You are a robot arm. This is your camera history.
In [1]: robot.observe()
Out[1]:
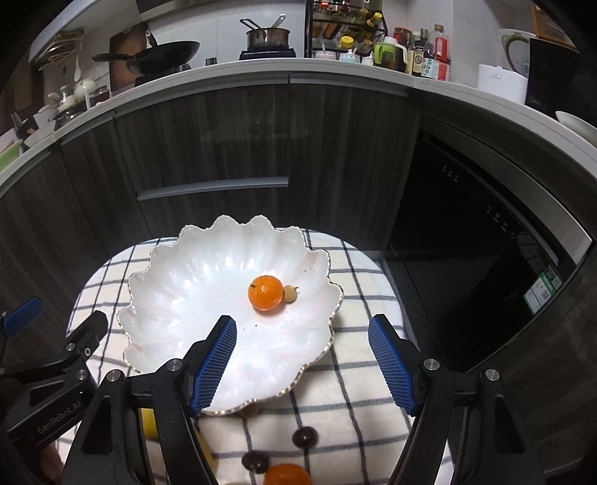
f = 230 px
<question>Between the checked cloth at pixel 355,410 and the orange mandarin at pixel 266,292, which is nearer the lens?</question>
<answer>checked cloth</answer>
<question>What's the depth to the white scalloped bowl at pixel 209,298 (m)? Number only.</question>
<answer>0.321</answer>
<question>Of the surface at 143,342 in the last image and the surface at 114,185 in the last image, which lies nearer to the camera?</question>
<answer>surface at 143,342 in the last image</answer>
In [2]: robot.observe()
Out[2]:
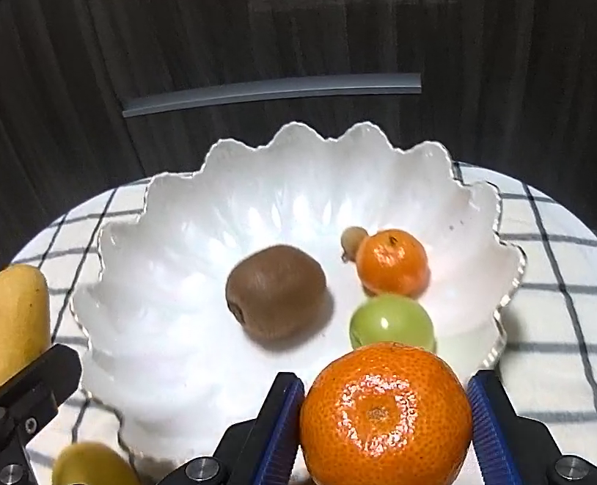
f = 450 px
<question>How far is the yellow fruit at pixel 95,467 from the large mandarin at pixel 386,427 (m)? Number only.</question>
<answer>0.194</answer>
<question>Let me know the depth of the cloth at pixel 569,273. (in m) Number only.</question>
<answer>0.296</answer>
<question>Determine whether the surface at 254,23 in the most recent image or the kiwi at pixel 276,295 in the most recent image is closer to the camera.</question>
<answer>kiwi at pixel 276,295 in the most recent image</answer>
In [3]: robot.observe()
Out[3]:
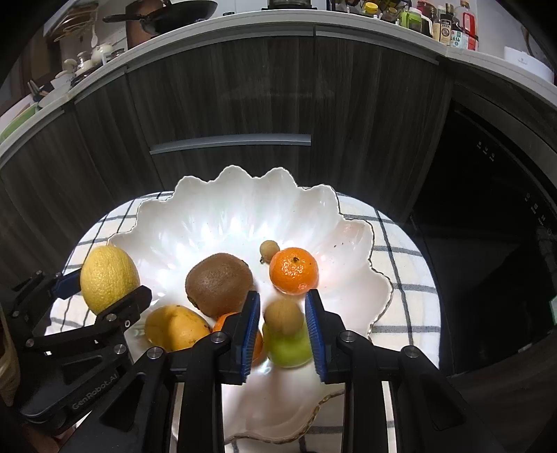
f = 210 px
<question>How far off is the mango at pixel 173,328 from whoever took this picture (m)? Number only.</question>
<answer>0.157</answer>
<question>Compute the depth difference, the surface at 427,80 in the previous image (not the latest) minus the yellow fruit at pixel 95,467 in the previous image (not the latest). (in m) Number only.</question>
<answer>0.498</answer>
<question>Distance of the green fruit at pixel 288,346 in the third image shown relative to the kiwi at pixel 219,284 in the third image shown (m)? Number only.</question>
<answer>0.077</answer>
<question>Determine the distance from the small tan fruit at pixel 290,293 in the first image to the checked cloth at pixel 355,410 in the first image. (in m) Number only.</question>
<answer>0.174</answer>
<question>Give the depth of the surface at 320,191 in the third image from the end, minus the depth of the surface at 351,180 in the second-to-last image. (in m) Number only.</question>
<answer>0.402</answer>
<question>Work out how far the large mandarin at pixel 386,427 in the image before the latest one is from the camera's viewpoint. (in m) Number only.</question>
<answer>0.094</answer>
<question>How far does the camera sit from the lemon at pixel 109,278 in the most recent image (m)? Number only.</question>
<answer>0.112</answer>
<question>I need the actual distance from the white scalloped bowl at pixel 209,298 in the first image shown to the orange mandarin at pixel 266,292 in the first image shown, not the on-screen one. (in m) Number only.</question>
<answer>0.102</answer>
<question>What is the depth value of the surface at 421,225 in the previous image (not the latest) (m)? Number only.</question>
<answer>0.328</answer>
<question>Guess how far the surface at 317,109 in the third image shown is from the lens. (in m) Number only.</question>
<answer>0.521</answer>
